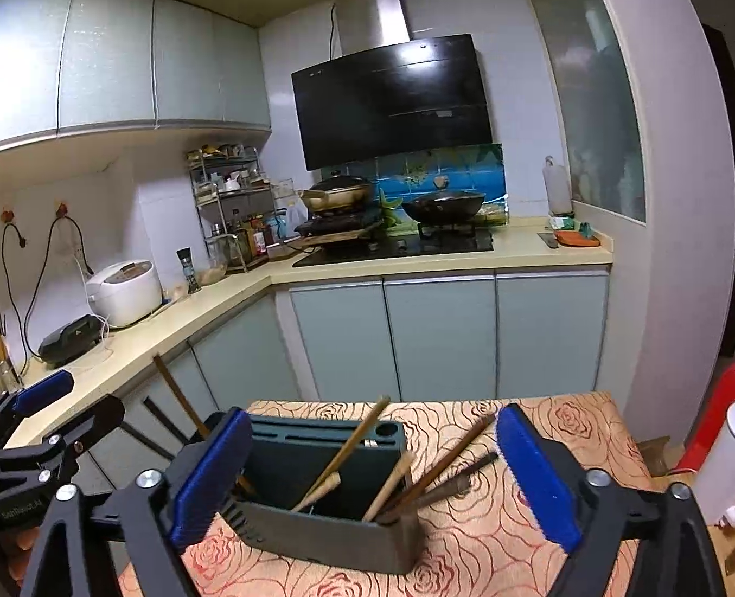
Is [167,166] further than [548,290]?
Yes

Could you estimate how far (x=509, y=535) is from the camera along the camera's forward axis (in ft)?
0.880

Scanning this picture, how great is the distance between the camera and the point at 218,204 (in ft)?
4.165

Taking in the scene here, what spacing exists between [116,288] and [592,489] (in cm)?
120.5

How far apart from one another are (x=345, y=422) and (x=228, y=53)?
1.732 meters

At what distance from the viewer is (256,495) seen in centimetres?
26.8

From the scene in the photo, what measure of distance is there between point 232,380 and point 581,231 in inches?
49.93

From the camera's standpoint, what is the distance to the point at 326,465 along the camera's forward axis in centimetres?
26.3

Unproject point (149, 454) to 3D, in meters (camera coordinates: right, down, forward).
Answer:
(-0.563, 0.387, 0.650)

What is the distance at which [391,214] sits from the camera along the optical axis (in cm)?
156.2

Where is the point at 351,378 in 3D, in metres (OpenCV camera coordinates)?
(-0.062, 0.312, 1.279)

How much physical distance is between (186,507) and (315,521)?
8.64 inches

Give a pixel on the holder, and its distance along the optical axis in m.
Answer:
(334, 530), 0.232 m

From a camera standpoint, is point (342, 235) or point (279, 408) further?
point (342, 235)

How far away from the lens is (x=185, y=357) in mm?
830

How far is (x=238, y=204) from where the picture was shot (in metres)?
1.463

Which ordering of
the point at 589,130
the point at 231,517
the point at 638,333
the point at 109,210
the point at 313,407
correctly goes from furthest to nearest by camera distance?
the point at 109,210 → the point at 589,130 → the point at 638,333 → the point at 313,407 → the point at 231,517

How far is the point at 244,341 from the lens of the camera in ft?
3.554
